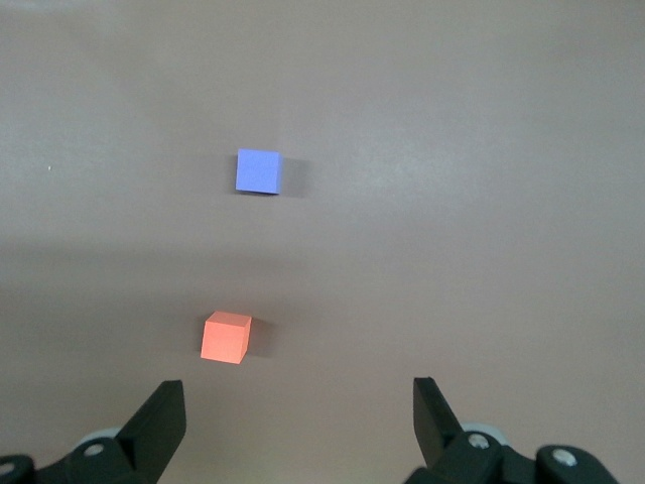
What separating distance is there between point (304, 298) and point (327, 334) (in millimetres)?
72

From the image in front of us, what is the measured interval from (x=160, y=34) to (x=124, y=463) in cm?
67.1

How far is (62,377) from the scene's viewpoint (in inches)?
26.64

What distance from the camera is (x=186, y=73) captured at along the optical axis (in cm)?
61.5

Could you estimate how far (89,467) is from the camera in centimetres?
9.6

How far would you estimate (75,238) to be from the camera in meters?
0.648

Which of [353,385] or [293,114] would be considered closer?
[293,114]

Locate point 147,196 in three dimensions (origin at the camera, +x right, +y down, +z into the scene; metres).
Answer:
(-0.292, -0.078, 0.638)

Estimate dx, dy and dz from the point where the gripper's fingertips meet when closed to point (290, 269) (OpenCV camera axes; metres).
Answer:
(-0.046, -0.016, 0.487)

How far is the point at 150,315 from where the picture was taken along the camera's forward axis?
662 mm

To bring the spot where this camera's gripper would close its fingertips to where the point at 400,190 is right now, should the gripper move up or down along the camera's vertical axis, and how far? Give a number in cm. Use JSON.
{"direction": "up", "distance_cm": 14.7}

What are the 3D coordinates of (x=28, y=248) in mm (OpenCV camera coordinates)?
(-499, 8, 650)

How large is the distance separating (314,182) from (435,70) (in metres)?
0.259

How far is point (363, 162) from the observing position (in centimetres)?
62.9

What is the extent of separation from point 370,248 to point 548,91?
37.7 cm

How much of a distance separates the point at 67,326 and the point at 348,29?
0.679 meters

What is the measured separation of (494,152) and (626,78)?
233 mm

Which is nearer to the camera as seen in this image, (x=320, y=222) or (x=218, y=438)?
(x=320, y=222)

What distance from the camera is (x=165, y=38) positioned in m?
0.609

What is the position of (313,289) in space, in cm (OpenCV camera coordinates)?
(-1.9, 7.7, 65.4)

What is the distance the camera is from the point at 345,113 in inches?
24.41

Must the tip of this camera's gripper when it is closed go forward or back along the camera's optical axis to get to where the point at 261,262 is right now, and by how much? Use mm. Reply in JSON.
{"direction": "forward", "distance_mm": 486}

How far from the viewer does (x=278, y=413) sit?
0.681 metres

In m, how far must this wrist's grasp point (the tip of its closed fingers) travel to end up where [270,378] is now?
0.545
